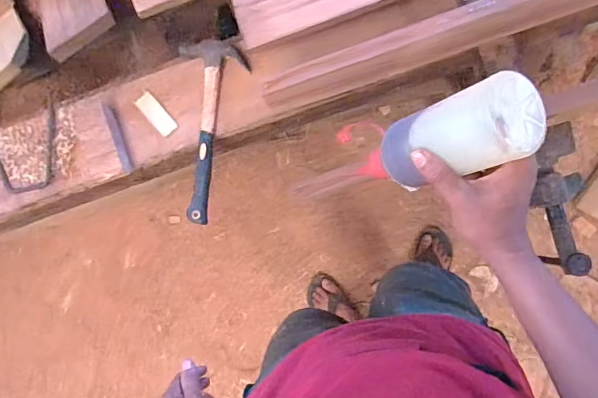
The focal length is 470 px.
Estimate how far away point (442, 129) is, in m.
0.413
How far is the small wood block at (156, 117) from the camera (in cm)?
71.9
